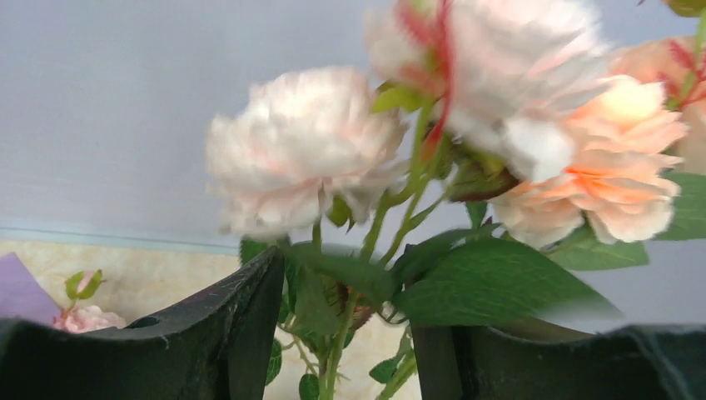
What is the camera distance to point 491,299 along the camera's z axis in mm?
83

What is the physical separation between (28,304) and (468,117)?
49.0 centimetres

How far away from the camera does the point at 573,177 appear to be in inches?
4.82

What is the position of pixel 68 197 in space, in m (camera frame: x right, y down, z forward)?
(-0.311, -0.005, 0.389)

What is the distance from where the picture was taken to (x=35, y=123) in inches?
12.19

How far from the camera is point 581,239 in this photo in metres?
0.142

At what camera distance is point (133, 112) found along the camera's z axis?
1.017 feet

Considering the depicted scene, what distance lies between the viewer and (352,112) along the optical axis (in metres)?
0.106

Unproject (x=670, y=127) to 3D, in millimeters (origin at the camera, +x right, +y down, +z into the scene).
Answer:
(107, -26, 120)

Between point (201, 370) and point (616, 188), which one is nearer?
point (201, 370)

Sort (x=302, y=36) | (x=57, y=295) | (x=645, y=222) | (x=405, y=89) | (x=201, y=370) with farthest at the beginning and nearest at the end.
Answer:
(x=57, y=295), (x=302, y=36), (x=645, y=222), (x=405, y=89), (x=201, y=370)

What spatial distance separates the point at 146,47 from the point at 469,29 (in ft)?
0.871

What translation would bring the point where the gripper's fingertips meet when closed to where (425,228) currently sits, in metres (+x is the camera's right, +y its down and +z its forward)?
(0.103, 0.016, 0.350)

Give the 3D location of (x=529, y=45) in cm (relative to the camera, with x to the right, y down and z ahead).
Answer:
(4.1, -3.7, 8.4)

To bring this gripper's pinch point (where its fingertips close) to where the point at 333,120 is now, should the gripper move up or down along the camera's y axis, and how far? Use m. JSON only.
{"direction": "up", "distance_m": 0.044}

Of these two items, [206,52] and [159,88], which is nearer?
[206,52]

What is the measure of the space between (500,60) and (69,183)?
439 mm

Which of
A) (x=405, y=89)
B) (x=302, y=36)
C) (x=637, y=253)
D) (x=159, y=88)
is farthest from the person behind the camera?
(x=159, y=88)

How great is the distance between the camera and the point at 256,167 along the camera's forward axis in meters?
0.108

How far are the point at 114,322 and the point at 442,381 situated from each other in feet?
1.246

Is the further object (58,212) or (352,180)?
(58,212)

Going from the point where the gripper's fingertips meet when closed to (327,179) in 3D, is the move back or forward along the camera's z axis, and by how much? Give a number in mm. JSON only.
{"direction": "back", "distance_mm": 34}

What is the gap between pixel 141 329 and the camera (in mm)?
63

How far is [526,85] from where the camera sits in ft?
0.288

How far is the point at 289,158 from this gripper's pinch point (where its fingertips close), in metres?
0.055

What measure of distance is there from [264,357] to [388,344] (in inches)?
15.64

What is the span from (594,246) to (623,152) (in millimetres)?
50
